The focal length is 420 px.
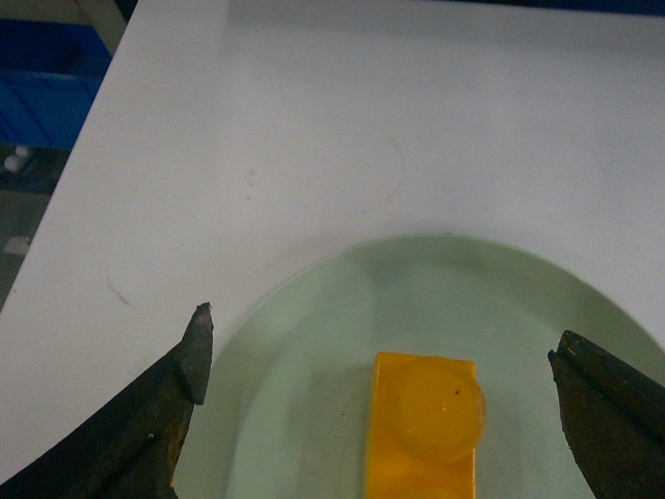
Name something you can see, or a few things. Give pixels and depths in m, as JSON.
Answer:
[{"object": "green plate", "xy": [302, 344], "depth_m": 0.163}, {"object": "yellow block", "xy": [425, 438], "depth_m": 0.105}]

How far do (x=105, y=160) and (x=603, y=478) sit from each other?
230 mm

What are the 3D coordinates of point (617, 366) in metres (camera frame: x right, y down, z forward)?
(0.056, 0.022, 0.084)

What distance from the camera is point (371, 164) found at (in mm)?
203

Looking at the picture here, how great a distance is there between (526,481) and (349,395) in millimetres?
67

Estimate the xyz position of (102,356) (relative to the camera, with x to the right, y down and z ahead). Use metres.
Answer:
(-0.096, 0.039, 0.167)

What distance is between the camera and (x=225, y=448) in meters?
0.149

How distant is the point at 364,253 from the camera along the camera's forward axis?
16.4 centimetres

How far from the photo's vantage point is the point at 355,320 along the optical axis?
16.7cm

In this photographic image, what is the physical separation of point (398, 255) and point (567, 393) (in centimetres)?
8.3

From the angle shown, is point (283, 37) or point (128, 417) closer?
point (128, 417)

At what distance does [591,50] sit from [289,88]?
0.169 metres

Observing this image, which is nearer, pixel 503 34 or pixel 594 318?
pixel 594 318

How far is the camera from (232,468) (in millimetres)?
147

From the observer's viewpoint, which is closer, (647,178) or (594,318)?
(594,318)

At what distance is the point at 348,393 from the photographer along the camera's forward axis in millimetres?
157

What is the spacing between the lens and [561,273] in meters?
0.159

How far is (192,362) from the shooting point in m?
0.092
